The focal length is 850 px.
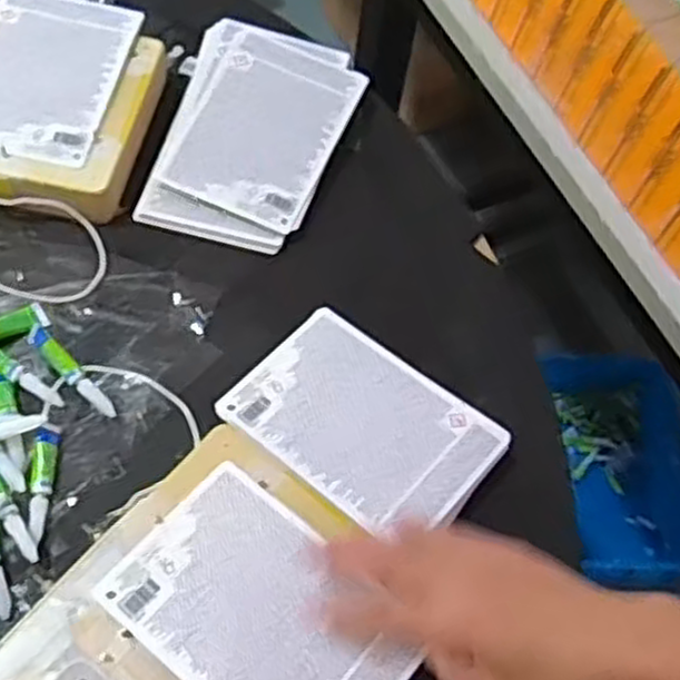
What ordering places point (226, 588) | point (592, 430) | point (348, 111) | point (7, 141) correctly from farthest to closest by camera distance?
1. point (592, 430)
2. point (348, 111)
3. point (7, 141)
4. point (226, 588)

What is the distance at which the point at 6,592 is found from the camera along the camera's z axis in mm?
514

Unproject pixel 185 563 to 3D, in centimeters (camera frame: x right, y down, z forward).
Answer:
(-9.1, 13.1, 49.5)

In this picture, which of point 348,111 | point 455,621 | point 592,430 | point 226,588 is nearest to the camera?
point 455,621

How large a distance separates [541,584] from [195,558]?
0.201 meters

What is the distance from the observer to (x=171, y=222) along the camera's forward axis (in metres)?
0.663

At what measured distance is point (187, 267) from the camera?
25.52 inches

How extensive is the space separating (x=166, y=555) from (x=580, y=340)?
124.6cm

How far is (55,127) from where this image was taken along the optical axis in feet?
2.135

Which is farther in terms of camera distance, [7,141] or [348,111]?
[348,111]

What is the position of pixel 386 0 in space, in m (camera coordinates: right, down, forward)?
(0.053, -0.383, 0.988)

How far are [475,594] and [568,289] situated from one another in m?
1.218

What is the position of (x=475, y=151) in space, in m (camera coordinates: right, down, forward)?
(0.248, -0.342, 1.583)

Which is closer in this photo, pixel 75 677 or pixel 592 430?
pixel 75 677

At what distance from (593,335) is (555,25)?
3.007ft

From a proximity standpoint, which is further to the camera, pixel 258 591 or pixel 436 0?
pixel 436 0

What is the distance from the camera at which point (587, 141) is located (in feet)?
2.425

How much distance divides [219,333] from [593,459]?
1018mm

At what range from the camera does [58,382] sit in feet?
1.907

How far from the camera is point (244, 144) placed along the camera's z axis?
27.07 inches

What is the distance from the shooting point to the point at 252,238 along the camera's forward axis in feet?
2.166

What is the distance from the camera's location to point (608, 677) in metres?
0.399

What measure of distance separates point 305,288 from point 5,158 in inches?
9.45
